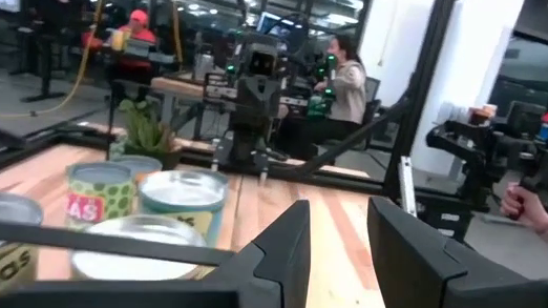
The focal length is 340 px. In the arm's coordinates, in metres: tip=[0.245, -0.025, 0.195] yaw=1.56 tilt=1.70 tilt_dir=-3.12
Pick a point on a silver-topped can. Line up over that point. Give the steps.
Silver-topped can: at (1, 261)
Spot straight below the gripper: below the picture
Error right in the picture ~ -0.146 m
Error up in the picture ~ 0.046 m
Picture right, in the arm's axes = (cos(yaw), sin(yaw)) = (cos(1.56), sin(1.56)) = (0.011, 1.000)
Picture up, in the arm's axes = (-sin(yaw), cos(yaw)) = (-1.000, 0.011)
Move = error right * picture right + error up * picture up = -0.146 * (0.011, 1.000) + 0.046 * (-1.000, 0.011) = (-0.048, -0.145) m
Target = tip + move = (0.245, -0.025) + (-0.048, -0.145) = (0.197, -0.170) m
Distance to move = sqrt((-0.048)**2 + (-0.145)**2) = 0.153 m
Lined up before moving (within 0.02 m)? 0.153 >= 0.02, so no
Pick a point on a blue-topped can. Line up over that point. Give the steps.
Blue-topped can: at (183, 193)
Spot straight below the gripper: below the picture
Error right in the picture ~ -0.094 m
Error up in the picture ~ 0.149 m
Picture right, in the arm's axes = (cos(yaw), sin(yaw)) = (cos(1.56), sin(1.56)) = (0.011, 1.000)
Picture up, in the arm's axes = (-sin(yaw), cos(yaw)) = (-1.000, 0.011)
Move = error right * picture right + error up * picture up = -0.094 * (0.011, 1.000) + 0.149 * (-1.000, 0.011) = (-0.150, -0.092) m
Target = tip + move = (0.245, -0.025) + (-0.150, -0.092) = (0.095, -0.117) m
Distance to move = sqrt((-0.150)**2 + (-0.092)**2) = 0.176 m
Lined up before moving (within 0.02 m)? 0.176 >= 0.02, so no
